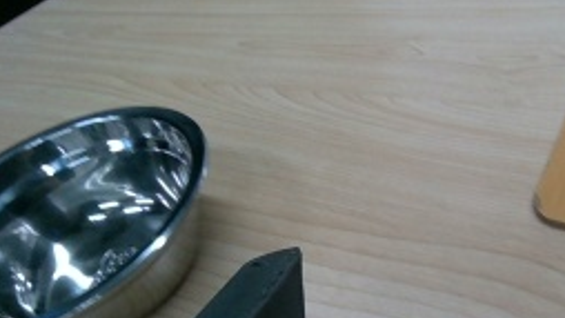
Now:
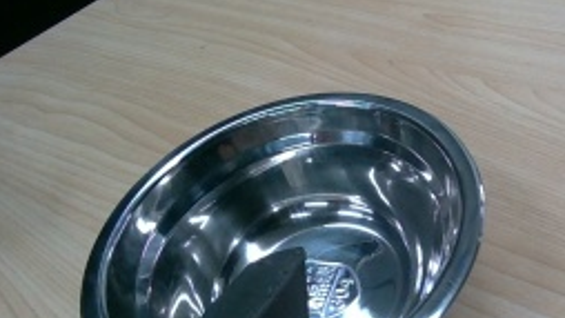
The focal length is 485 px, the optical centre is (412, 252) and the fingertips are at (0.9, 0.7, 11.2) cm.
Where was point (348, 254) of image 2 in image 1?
[137, 242]
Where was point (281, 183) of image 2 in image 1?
[77, 191]
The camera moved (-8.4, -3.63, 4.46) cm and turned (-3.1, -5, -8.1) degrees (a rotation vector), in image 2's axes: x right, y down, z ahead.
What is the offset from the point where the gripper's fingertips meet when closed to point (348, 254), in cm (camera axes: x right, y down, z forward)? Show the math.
Match in image 1: (137, 242)
Lens distortion: small
Without the rotation = (137, 242) rotated by (3.1, 5, 8.1) degrees = (195, 182)
Shift in x = 195 - 348 = -153 px
Pixels from centre = 195 - 412 = -217 px
Depth = (focal length * move right - pixels from centre * move ahead) / shift = (485 * (-8.4) - (-217) * 4.46) / (-153) = (-4074 - (-967.82)) / (-153) = -3106.18 / (-153) = 20.3 cm
Right of the camera = (x - centre x) * depth / focal length = (348 - 412) * 20.3 / 485 = -2.7 cm
Down from the camera = (y - centre y) * depth / focal length = (254 - 252) * 20.3 / 485 = 0.1 cm
Offset = (right, down, depth) - fingertips = (-2.7, 0.1, 20.3) - (0.9, 0.7, 11.2) = (-3.6, -0.6, 9.1) cm
Would the fingertips close on that exact spot? no
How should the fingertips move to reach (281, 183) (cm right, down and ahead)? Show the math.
Match in image 1: (77, 191)
Lens distortion: small
Without the rotation = (77, 191) rotated by (3.1, 5, 8.1) degrees = (146, 126)
Shift in x = 146 - 281 = -135 px
Pixels from centre = 146 - 412 = -266 px
Depth = (focal length * move right - pixels from centre * move ahead) / shift = (485 * (-8.4) - (-266) * 4.46) / (-135) = (-4074 - (-1186.36)) / (-135) = -2887.64 / (-135) = 21.4 cm
Right of the camera = (x - centre x) * depth / focal length = (281 - 412) * 21.4 / 485 = -5.8 cm
Down from the camera = (y - centre y) * depth / focal length = (183 - 252) * 21.4 / 485 = -3.0 cm
Offset = (right, down, depth) - fingertips = (-5.8, -3.0, 21.4) - (0.9, 0.7, 11.2) = (-6.7, -3.7, 10.2) cm
Would the fingertips close on that exact spot? no
